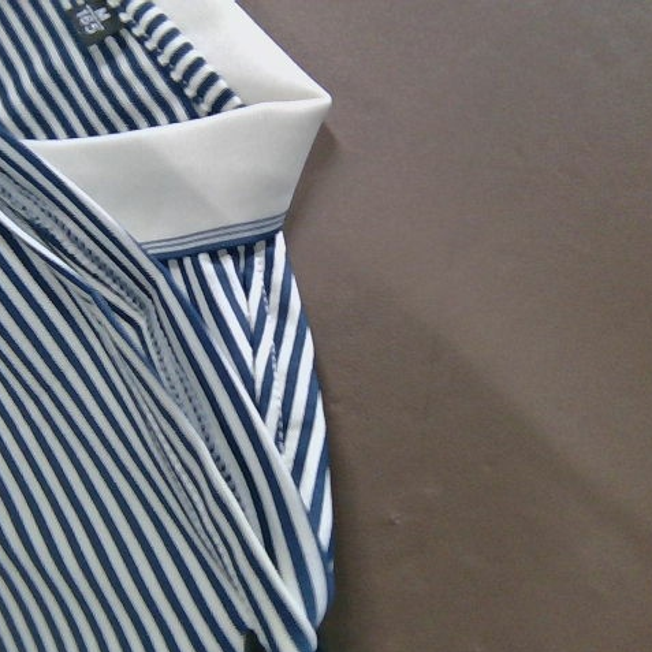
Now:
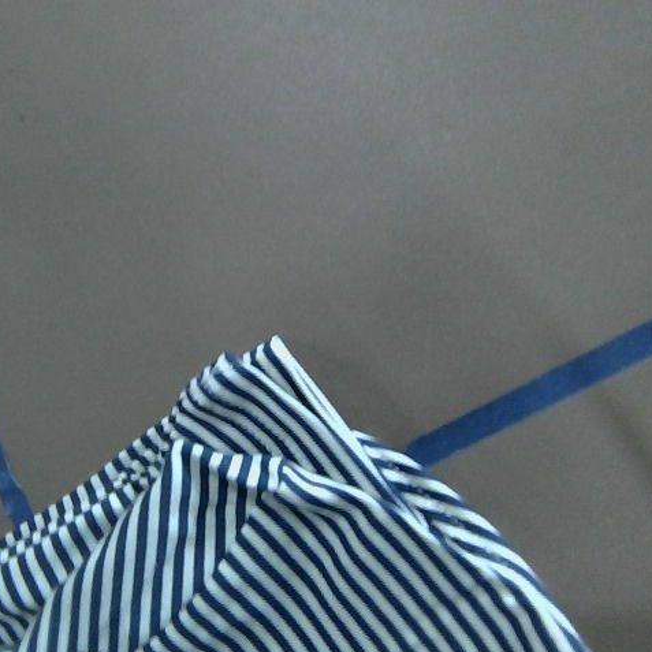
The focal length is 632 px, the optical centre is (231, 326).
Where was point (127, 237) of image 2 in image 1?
out of view
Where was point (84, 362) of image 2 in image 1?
out of view
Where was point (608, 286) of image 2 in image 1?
out of view
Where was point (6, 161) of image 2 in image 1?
out of view
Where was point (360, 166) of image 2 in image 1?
out of view
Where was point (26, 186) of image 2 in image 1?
out of view
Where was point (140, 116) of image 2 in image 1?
out of view
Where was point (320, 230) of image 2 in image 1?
out of view
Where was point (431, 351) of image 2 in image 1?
out of view
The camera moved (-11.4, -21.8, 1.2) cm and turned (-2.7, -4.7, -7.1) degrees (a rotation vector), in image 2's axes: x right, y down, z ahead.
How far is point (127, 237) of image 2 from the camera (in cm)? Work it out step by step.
In image 1: out of view, so can't triangulate
Estimated depth ≈ 23.9 cm
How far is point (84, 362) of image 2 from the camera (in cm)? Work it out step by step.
In image 1: out of view, so can't triangulate
Estimated depth ≈ 23.9 cm
